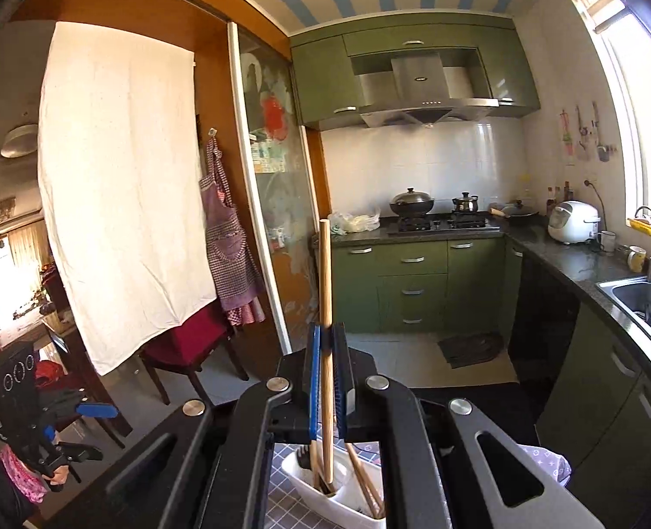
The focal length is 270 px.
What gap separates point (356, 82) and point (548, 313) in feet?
5.796

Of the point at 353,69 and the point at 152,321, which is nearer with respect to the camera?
the point at 152,321

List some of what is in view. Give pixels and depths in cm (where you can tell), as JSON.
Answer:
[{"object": "holder", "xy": [336, 498]}, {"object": "red chair", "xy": [180, 342], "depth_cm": 118.6}, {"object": "hanging white cloth", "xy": [120, 190], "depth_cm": 79.4}]

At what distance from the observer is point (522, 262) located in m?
1.140

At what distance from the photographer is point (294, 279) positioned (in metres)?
1.574

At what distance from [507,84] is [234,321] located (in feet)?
7.707

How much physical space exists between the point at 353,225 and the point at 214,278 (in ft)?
3.394

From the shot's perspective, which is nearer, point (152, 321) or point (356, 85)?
point (152, 321)

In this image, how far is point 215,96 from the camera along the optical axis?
110.8 cm

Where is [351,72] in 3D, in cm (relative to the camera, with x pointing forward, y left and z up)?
(148.3, -18.4, 131.4)

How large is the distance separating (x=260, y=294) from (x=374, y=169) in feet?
4.412

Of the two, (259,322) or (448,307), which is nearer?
(259,322)

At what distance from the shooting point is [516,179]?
168.1 cm

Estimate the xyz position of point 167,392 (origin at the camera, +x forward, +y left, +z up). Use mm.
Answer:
(1544, 1156, -932)

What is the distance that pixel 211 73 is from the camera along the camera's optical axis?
1074mm

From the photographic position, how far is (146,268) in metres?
0.927

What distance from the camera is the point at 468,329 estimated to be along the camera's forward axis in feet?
5.500

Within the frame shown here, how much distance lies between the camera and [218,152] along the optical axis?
118.4 centimetres
